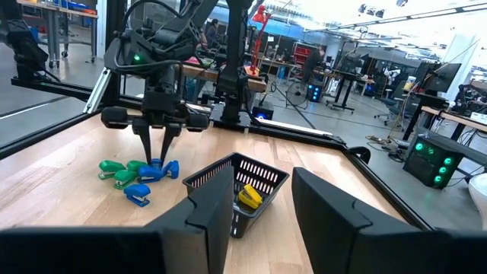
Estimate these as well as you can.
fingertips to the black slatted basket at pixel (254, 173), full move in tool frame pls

Right 11 mm, down 169 mm, forward 308 mm

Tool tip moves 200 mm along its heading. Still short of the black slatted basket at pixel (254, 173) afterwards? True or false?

True

